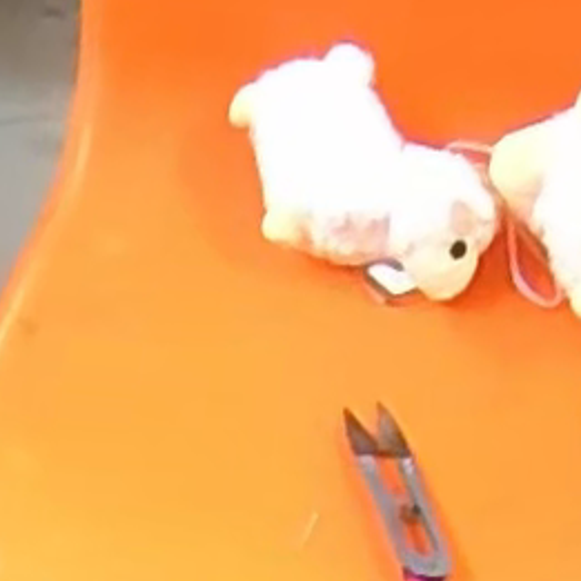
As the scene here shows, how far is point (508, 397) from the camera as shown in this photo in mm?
611

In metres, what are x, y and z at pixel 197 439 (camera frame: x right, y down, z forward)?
(-0.037, 0.058, 0.586)

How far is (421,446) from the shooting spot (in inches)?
23.53

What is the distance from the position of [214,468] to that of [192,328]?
7.1cm

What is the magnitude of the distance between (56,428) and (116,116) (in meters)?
0.17

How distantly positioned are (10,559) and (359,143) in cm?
23.4

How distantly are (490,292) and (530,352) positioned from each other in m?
0.04

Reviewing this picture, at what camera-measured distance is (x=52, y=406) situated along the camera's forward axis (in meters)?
0.58

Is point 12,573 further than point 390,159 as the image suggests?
No

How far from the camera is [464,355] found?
62.8cm

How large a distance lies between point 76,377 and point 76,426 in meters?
0.03

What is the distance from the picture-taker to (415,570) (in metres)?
0.53

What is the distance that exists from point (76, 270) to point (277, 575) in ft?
0.54

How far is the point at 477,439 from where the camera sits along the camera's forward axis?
59.5 centimetres

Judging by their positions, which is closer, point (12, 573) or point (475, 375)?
point (12, 573)

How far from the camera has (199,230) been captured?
0.65 m

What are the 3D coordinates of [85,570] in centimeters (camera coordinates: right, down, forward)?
(-7.4, 10.1, 53.8)

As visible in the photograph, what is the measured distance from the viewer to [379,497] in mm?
566

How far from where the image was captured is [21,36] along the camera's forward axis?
1242 mm

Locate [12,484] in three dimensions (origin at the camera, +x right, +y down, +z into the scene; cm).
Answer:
(-10.4, 7.3, 56.1)
